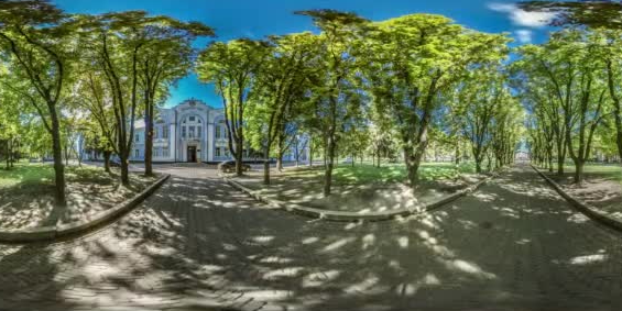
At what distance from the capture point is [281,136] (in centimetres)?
1539

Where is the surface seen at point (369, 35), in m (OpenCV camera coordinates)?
(1.24, -2.56, 7.37)

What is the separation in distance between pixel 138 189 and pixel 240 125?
23.4ft

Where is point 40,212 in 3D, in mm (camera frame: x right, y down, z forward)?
(-4421, 933, 5483)

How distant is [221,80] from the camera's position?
38.0 ft

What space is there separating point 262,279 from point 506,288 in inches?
102

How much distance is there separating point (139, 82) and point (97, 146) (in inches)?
88.4

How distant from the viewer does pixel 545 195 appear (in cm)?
1293

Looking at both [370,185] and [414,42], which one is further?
[370,185]

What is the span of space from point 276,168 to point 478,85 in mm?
12227

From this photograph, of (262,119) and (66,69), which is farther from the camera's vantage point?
(262,119)

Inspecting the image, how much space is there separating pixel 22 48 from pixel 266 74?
25.6 ft

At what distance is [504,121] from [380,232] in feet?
89.9

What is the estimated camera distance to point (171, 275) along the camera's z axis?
152 inches

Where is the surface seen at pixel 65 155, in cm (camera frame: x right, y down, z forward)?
(-492, 0, 675)

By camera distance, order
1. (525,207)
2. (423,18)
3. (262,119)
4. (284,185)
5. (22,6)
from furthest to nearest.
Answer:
(262,119) → (284,185) → (525,207) → (423,18) → (22,6)

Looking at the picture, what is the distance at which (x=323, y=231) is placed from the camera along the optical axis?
21.2 feet

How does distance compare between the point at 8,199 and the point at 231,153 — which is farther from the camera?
the point at 231,153

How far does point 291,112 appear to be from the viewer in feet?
43.9

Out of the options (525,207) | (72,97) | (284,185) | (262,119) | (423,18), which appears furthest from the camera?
(262,119)

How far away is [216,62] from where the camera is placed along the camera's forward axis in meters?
8.33

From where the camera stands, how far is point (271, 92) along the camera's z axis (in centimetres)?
1399

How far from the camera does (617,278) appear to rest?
3.93 metres
